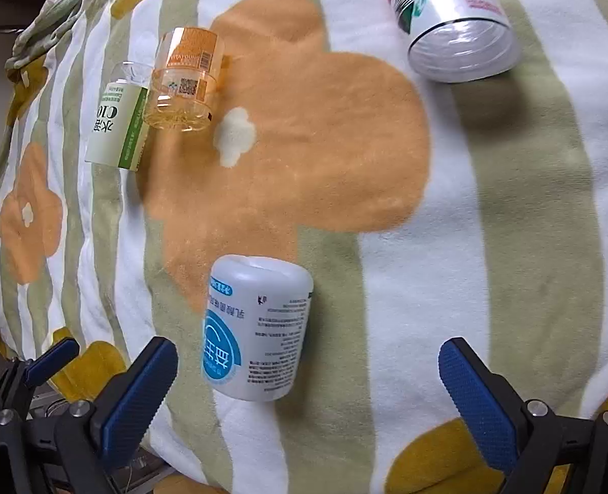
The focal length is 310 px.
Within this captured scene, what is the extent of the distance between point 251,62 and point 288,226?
0.440 feet

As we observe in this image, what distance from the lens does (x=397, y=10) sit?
4.63 inches

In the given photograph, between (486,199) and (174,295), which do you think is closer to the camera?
(486,199)

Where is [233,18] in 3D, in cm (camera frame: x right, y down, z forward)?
(-6.2, -20.2, 21.6)

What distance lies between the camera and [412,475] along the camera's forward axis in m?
0.15

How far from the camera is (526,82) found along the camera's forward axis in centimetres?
12.1

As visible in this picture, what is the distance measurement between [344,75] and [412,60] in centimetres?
5.6

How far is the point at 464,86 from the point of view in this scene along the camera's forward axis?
0.14 meters

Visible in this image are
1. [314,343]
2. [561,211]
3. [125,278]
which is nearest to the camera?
[561,211]

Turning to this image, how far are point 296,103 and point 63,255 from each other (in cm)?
43.7

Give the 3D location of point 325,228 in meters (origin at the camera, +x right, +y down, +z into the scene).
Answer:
(0.012, -0.011, 0.181)

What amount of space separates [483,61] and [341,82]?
8.8 centimetres

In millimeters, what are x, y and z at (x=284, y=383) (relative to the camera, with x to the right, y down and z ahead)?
(-11, 76, 163)

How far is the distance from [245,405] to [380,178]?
0.622ft

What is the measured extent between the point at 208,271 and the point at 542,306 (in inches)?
8.73

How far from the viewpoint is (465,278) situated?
0.468ft

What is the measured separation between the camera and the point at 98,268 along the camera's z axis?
327 millimetres

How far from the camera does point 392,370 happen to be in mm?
160

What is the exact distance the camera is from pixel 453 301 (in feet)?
0.48

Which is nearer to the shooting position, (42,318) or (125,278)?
(125,278)

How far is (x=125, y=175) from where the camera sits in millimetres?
293

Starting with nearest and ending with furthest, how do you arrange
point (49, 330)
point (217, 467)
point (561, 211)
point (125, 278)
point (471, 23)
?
point (471, 23), point (561, 211), point (217, 467), point (125, 278), point (49, 330)

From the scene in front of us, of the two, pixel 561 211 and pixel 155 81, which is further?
pixel 155 81
